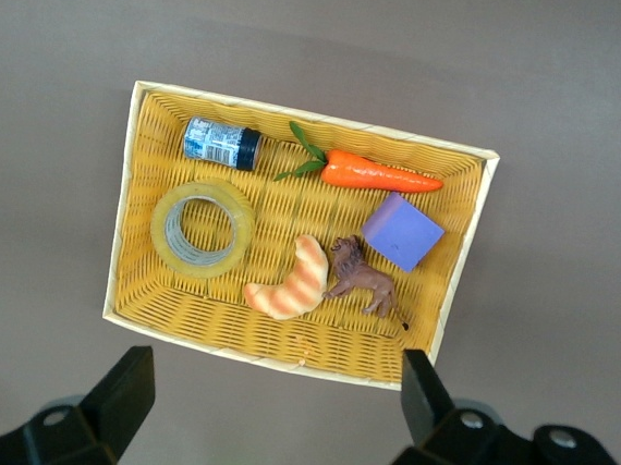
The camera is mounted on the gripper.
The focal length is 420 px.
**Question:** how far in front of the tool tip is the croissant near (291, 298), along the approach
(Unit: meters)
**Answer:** 0.331 meters

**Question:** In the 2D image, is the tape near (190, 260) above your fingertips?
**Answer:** Yes

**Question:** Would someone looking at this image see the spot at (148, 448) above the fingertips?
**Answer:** No

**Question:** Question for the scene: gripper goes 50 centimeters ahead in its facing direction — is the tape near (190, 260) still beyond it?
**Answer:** No

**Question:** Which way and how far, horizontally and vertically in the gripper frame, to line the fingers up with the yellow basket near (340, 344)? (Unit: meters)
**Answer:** 0.052 meters to the right and 0.153 meters down

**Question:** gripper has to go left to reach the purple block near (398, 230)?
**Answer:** No

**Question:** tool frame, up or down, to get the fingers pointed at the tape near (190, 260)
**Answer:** Down

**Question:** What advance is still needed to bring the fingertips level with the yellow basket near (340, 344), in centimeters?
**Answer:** 34.1 centimeters

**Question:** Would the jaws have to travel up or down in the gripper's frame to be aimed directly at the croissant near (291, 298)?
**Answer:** Down

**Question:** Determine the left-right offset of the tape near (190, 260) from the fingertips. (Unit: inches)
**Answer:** 4.9 inches to the left

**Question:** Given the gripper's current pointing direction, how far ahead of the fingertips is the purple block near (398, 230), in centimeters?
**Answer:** 29.2 centimeters

